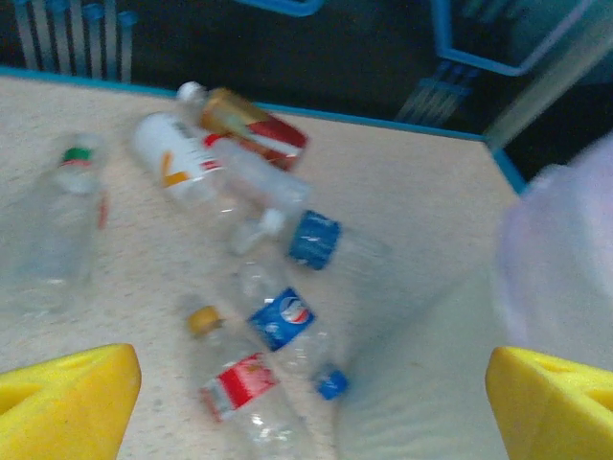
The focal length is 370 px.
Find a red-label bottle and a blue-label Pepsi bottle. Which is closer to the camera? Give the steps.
Red-label bottle: at (239, 383), depth ≈ 30.1 cm
Blue-label Pepsi bottle: at (285, 321), depth ≈ 35.3 cm
Compare the depths: 30.1 < 35.3
Closer: red-label bottle
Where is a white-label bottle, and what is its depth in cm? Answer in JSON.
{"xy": [172, 158], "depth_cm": 40.2}
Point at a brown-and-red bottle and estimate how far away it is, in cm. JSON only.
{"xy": [254, 120], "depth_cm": 48.1}
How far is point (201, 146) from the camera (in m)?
0.422
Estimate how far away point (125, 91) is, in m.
0.515
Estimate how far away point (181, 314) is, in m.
0.374
